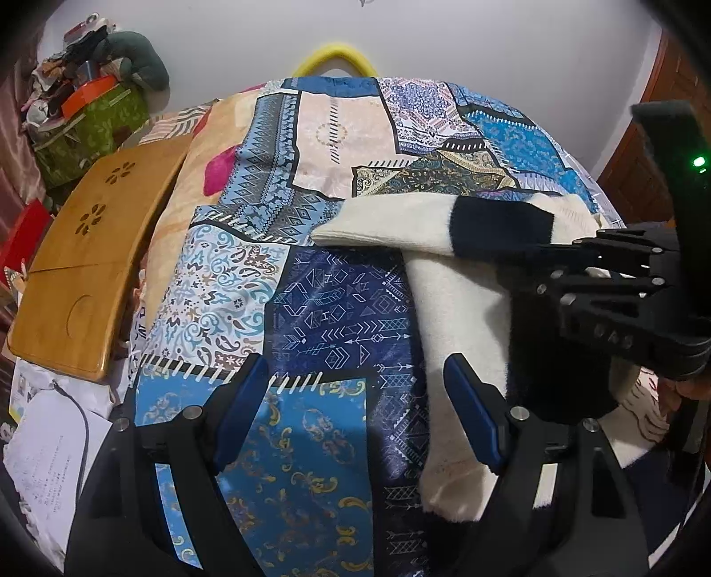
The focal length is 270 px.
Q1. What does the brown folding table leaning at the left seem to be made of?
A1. Wood

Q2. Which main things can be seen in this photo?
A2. A bed with a patchwork cover, a cream and black knitted garment, black gripper parts, a brown folding table, papers, a pile of belongings and a brown door are in view.

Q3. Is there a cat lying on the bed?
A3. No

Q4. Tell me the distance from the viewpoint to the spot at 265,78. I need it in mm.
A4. 971 mm

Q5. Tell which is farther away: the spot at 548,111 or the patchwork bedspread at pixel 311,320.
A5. the spot at 548,111

